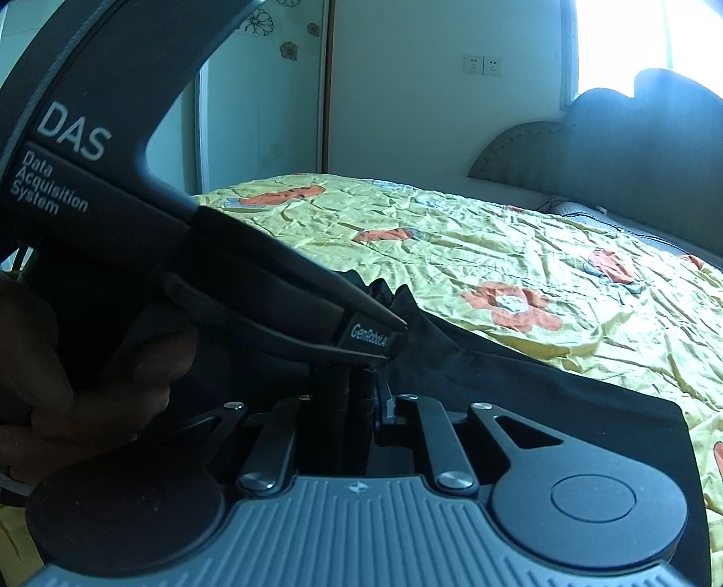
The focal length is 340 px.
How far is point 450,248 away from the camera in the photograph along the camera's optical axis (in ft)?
1.36

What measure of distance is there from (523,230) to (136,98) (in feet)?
1.95

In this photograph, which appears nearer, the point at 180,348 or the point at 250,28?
the point at 180,348

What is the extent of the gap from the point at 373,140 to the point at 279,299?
1.64 m

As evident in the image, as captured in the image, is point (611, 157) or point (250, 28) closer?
point (250, 28)

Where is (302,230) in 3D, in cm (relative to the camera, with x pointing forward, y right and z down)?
(43.8, -7.4, -9.4)

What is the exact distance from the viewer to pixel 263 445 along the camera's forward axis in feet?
0.22

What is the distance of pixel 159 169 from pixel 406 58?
1.17m

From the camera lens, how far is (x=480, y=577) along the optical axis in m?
0.03

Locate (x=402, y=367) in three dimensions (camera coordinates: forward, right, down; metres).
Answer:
(0.185, 0.025, 0.037)

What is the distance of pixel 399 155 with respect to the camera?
4.849 feet

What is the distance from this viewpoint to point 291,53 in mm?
1153

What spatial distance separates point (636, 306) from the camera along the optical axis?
30.1 centimetres

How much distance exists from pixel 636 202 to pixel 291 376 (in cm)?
157.0

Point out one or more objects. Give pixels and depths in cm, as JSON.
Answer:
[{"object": "yellow flowered quilt", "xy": [542, 271], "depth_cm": 37.2}]

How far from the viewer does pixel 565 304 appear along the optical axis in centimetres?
29.6

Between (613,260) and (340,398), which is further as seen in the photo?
(613,260)

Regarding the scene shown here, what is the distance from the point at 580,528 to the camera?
3.7 centimetres
